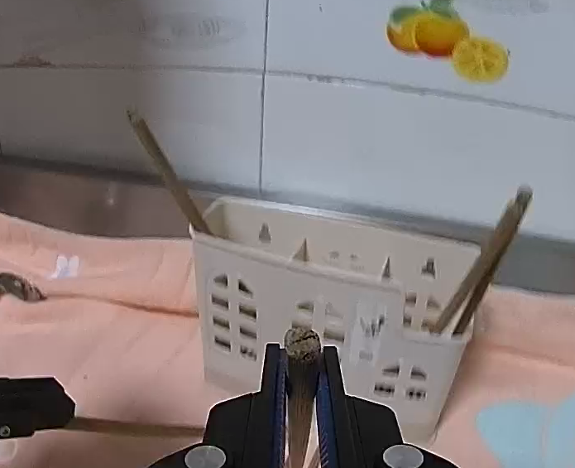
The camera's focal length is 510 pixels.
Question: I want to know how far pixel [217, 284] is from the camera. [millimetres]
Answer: 345 mm

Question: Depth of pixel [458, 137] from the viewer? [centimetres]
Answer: 40 cm

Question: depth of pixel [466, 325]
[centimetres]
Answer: 30 cm

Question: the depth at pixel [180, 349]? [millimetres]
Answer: 435 mm

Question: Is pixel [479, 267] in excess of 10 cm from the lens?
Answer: Yep

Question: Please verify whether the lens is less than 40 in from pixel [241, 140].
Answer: Yep

